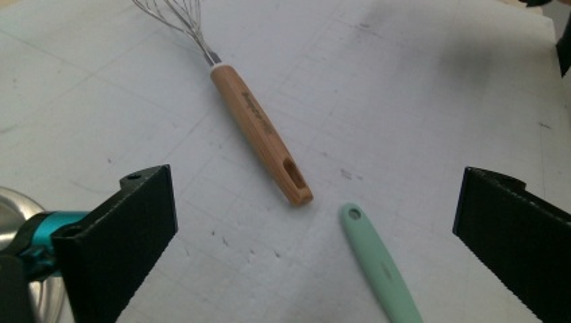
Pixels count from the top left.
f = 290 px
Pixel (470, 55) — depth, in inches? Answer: 12.2in
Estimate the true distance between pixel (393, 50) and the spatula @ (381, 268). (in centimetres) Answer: 22.8cm
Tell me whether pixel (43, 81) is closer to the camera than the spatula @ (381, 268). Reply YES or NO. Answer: NO
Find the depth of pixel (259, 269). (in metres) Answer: 0.162m
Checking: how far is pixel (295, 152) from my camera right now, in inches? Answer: 8.3in
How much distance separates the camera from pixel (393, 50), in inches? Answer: 11.8in
